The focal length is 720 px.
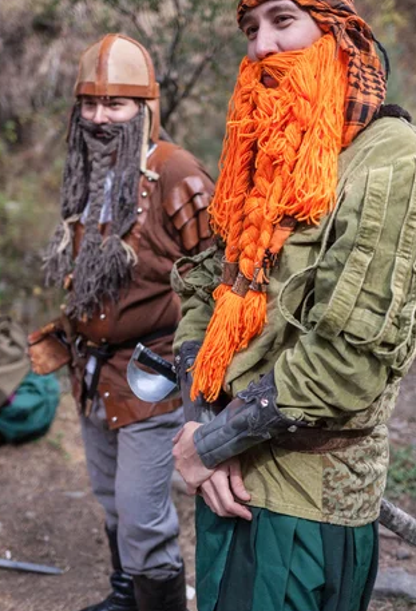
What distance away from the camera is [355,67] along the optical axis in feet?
5.40

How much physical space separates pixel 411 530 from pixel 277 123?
122 cm

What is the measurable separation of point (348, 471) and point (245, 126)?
86 centimetres

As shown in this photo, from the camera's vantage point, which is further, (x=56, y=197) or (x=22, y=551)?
(x=56, y=197)

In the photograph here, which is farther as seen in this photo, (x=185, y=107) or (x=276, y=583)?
(x=185, y=107)

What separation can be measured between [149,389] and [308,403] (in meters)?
0.69

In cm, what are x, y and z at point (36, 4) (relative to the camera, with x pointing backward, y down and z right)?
(-700, -298, -170)

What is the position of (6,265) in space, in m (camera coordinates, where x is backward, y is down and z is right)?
(-7.72, -0.43, -2.17)

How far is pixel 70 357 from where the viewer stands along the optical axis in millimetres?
3091

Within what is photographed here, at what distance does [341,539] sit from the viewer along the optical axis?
169cm

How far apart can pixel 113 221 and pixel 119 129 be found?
0.36 meters

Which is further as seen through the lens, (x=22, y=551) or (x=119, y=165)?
(x=22, y=551)

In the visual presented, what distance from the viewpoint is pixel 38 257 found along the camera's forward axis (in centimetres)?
780

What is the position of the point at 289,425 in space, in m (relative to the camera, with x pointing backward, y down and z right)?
(-1.54, 0.26, 0.17)

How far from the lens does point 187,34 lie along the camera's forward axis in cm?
581

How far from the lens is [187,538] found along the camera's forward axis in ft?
12.5

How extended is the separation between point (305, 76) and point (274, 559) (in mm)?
1112

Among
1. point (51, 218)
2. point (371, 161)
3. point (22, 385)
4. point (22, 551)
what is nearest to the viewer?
point (371, 161)

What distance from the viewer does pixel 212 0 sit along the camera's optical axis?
549 cm

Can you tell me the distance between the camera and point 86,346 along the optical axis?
286cm

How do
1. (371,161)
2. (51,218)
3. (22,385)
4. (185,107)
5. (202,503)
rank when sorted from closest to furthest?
(371,161)
(202,503)
(22,385)
(185,107)
(51,218)

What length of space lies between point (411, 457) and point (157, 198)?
92.0 inches

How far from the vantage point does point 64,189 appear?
291cm
